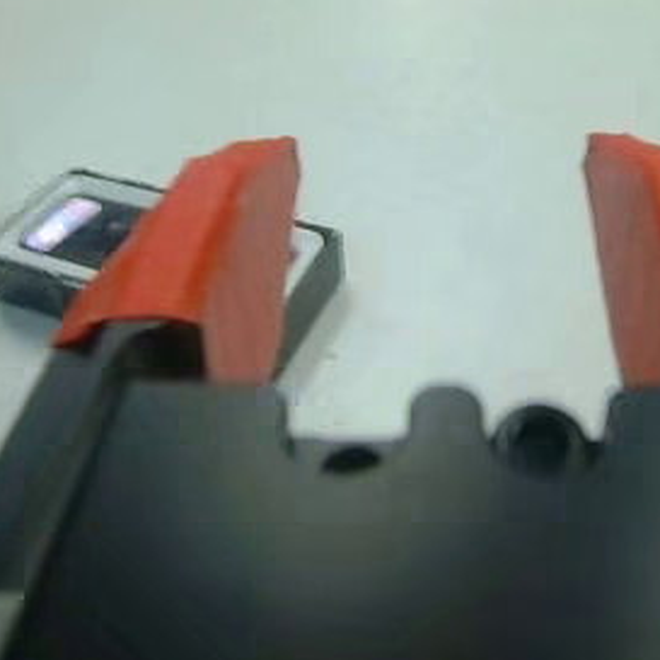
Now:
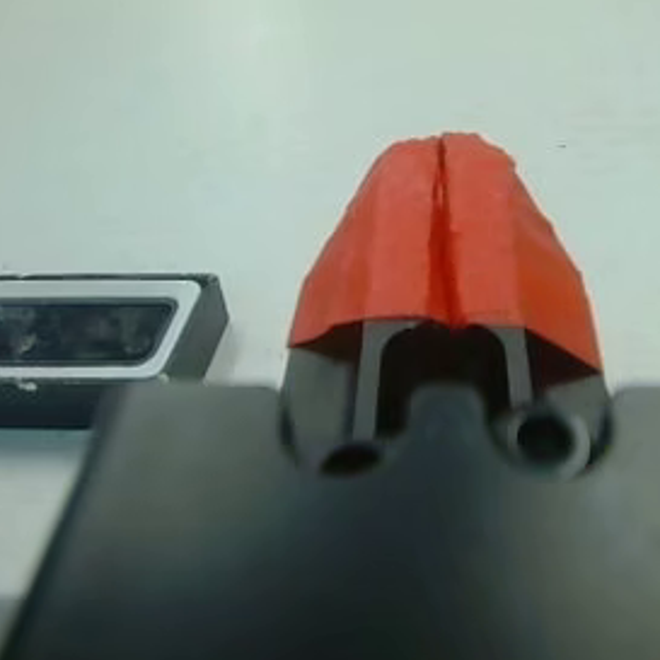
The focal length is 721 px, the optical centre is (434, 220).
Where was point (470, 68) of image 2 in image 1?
[649, 54]
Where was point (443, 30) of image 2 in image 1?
[629, 4]
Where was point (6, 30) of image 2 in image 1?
out of view
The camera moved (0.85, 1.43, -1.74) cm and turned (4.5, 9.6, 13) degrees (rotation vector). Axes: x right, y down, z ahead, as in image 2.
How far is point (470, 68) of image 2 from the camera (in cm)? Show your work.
Same point in image 1: (649, 54)
Lens distortion: small
Without the rotation = (649, 54) rotated by (-4.5, -9.6, -13) degrees = (487, 88)
Parallax in y = 88 - 68 = 20 px
Pixels from centre = 88 - 220 = -132 px
Depth = (focal length · move down - pixels from centre · move ahead) / parallax = (721 · 1.43 - (-132) · (-1.74)) / 20 = (1031.03 - 229.68) / 20 = 801.35 / 20 = 40.1 cm
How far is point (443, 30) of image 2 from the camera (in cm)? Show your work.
Same point in image 1: (629, 4)
Lens distortion: small
Without the rotation = (629, 4) rotated by (-4.5, -9.6, -13) degrees = (458, 46)
Parallax in y = 46 - 30 = 16 px
Pixels from centre = 46 - 220 = -174 px
Depth = (focal length · move down - pixels from centre · move ahead) / parallax = (721 · 1.43 - (-174) · (-1.74)) / 16 = (1031.03 - 302.76) / 16 = 728.27 / 16 = 45.5 cm
